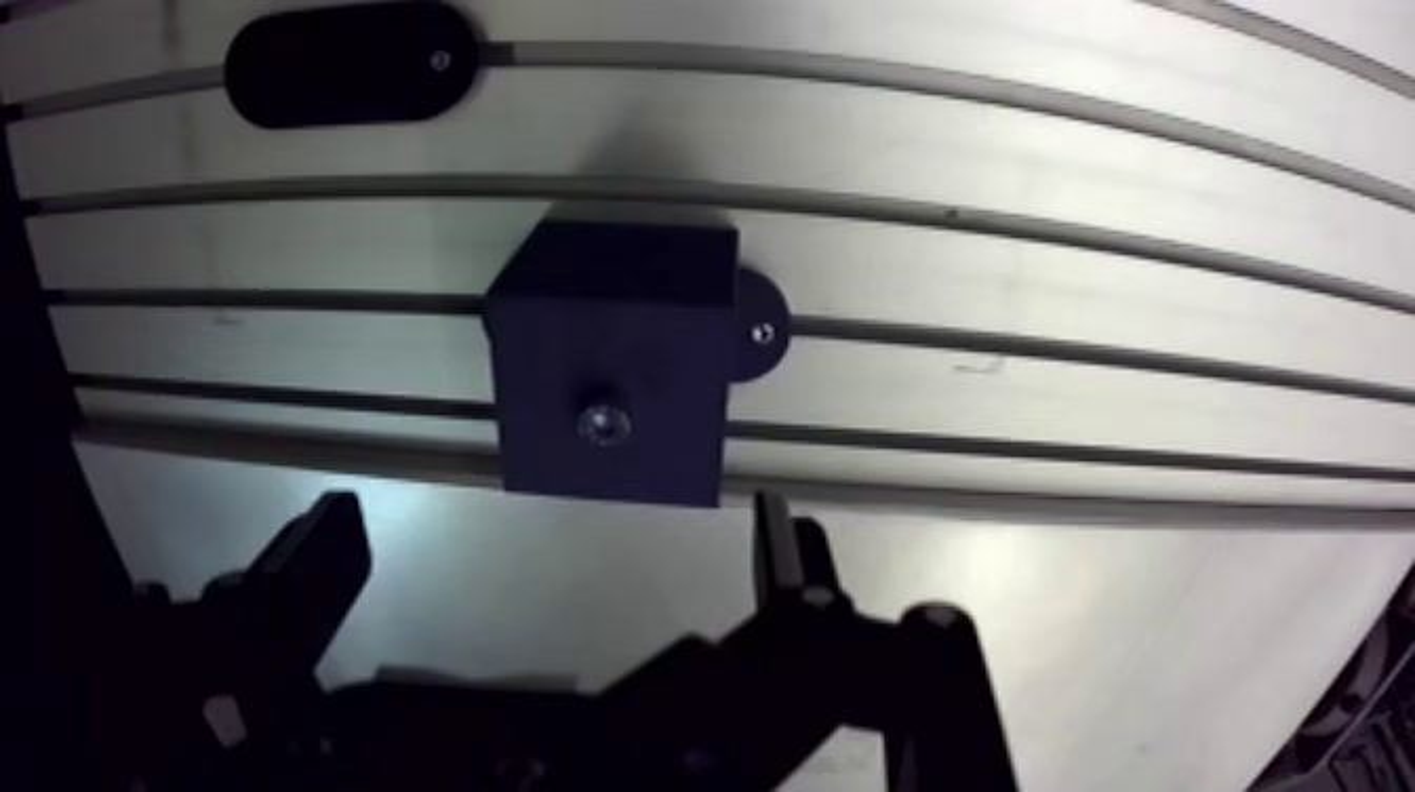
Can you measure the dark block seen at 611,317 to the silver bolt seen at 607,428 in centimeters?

3.6

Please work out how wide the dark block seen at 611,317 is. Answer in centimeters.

7.4

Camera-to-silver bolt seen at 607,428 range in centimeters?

25.2

